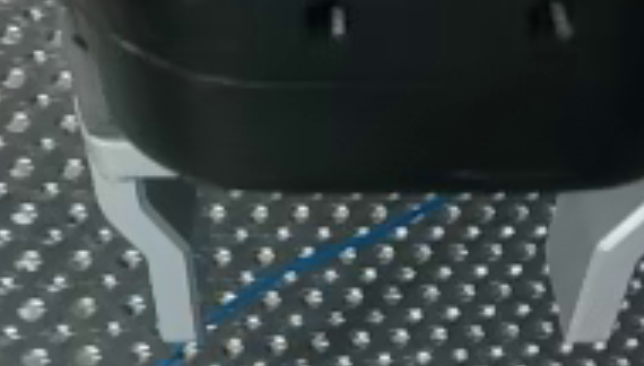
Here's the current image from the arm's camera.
Compute the depth of the spot at (510, 255) in camera coordinates. Report lengths in centimetres. No need to be exact.
50 cm
Report the depth value at the spot at (523, 293). Report lengths in centimetres. No need to be exact.
50 cm
At what distance from the camera does the spot at (269, 299) appear in centimetres? No need to be exact.
44 cm
70 cm — is the spot at (445, 242) closer than that to the camera? Answer yes or no.
yes
What distance separates the spot at (205, 343) from the camera in centimetres? No need to be exact.
42 cm
Is distance camera to the spot at (493, 303) smaller than 30 cm? Answer yes or no.
no
